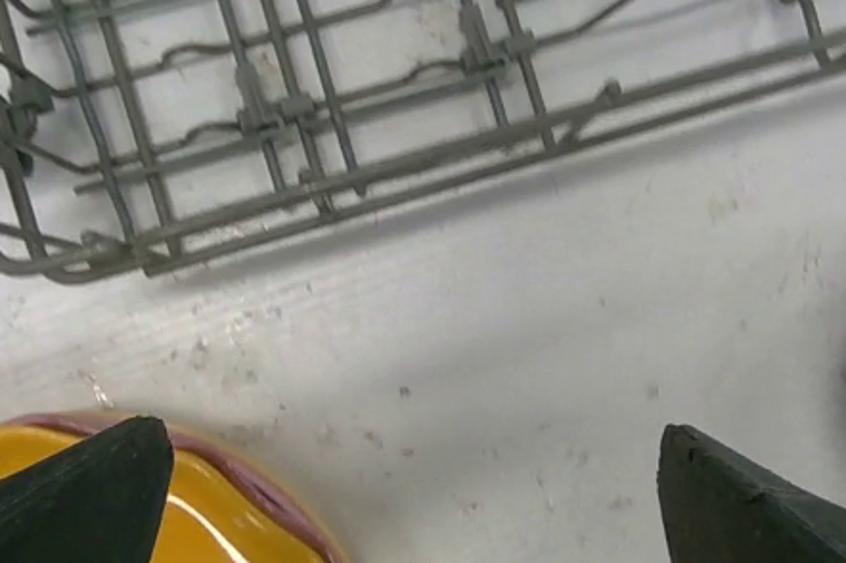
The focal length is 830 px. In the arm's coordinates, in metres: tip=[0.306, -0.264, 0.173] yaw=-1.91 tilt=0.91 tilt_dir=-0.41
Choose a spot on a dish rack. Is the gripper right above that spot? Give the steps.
Dish rack: pixel (209, 98)
Where the gripper would land: (388, 397)
Gap right in the picture ≈ -0.067 m
Gap up in the picture ≈ 0.108 m
Picture right, in the arm's axes = (cos(yaw), sin(yaw)) = (cos(-1.91), sin(-1.91)) = (-0.333, -0.943)
Picture up, in the arm's axes = (-sin(yaw), cos(yaw)) = (0.943, -0.333)
Move = gap right * picture right + gap up * picture up = -0.067 * (-0.333, -0.943) + 0.108 * (0.943, -0.333) = (0.124, 0.027) m
Target = tip + move = (0.306, -0.264) + (0.124, 0.027) = (0.430, -0.237) m
Length of the move = sqrt(0.124^2 + 0.027^2) = 0.127 m
Lined up (within 0.02 m)? 0.127 >= 0.02, so no
